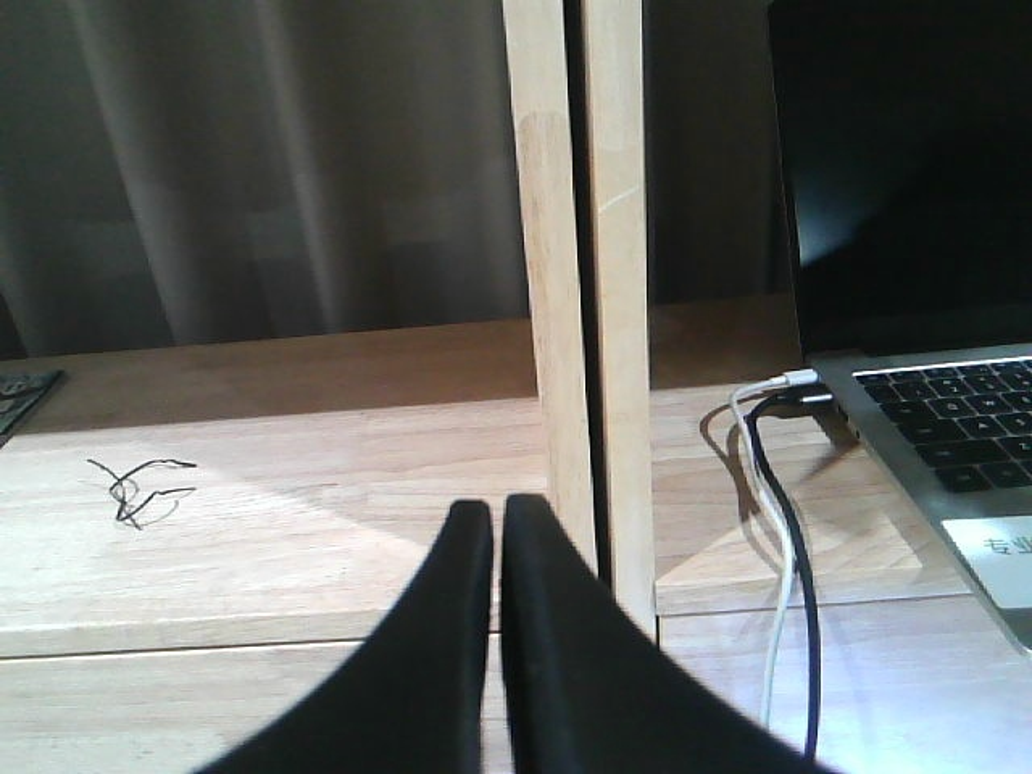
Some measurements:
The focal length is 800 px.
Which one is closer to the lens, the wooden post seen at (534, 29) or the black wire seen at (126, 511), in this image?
wooden post
